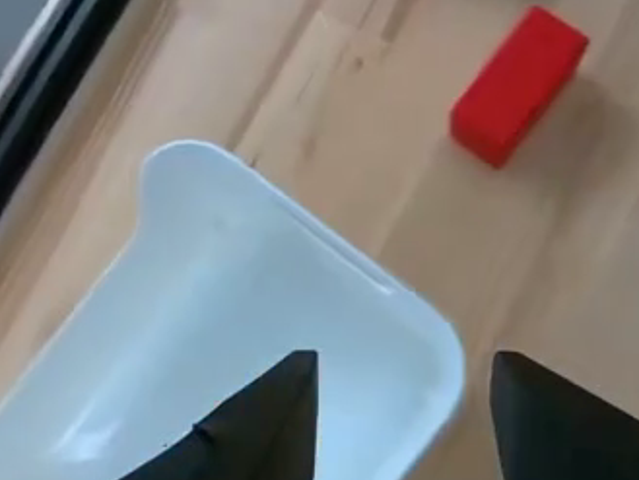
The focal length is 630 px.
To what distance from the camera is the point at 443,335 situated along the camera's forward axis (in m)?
0.275

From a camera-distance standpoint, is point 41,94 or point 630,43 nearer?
point 630,43

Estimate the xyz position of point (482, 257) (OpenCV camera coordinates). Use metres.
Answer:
(0.074, 0.008, 0.279)

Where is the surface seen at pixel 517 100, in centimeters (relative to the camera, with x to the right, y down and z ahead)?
(8.3, -5.8, 26.2)

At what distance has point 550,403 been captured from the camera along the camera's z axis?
0.268 feet

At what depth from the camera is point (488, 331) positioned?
0.892 ft

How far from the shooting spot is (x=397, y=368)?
0.906 feet

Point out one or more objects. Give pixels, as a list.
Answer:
- white bin (257, 366)

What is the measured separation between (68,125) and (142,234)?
0.245ft

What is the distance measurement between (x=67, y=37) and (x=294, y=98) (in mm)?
124

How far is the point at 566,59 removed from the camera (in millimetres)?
261

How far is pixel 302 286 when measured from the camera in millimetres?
293

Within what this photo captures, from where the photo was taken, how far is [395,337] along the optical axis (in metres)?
0.279

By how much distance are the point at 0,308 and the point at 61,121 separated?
10.1cm

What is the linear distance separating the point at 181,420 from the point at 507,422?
0.224 m

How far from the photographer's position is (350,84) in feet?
1.019

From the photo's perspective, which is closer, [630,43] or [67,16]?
[630,43]

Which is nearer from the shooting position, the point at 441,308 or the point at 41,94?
the point at 441,308
